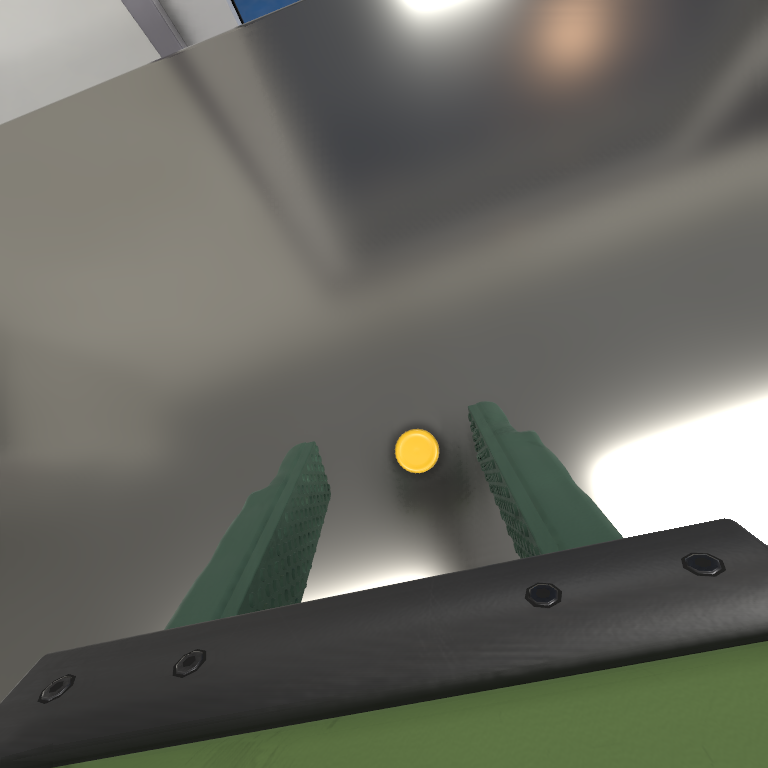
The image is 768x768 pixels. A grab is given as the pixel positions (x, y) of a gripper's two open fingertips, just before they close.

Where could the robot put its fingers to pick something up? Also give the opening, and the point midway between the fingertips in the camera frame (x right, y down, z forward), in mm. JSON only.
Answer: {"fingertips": [[414, 414], [419, 488]], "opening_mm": 52, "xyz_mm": [24, 48, 336]}

